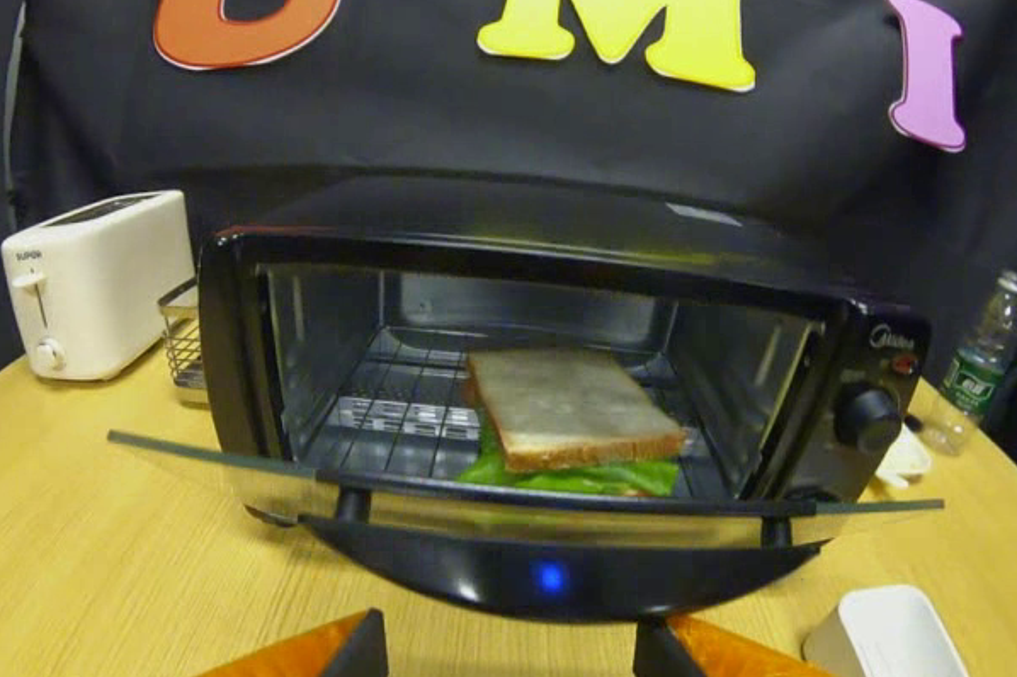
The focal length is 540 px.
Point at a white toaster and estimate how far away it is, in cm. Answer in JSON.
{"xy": [94, 261], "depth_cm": 33.7}
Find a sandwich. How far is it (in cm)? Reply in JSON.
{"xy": [577, 436], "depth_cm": 24.2}
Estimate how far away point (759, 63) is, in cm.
48.1
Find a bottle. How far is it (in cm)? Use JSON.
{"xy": [985, 351], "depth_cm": 35.6}
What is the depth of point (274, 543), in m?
0.28
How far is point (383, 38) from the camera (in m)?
0.46
